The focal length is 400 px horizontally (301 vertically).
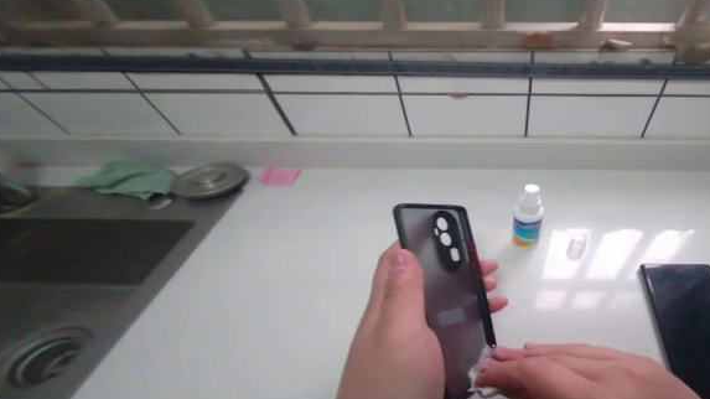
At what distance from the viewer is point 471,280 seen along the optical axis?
11.42 inches

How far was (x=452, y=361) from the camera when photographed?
247 millimetres

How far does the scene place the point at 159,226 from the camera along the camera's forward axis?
0.590 metres

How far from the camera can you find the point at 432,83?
0.445 m

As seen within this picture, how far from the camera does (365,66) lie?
0.450m

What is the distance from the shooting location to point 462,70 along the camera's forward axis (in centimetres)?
41.4

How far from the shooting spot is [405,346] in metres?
0.209

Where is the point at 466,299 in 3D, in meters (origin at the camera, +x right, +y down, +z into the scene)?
(0.079, 0.098, 0.280)

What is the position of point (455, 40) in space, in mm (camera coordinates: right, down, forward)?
(100, -218, 400)

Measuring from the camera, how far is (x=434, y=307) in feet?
0.848

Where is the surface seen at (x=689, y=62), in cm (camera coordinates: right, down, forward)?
(33.3, -19.2, 32.2)

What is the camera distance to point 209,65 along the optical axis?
1.683 feet
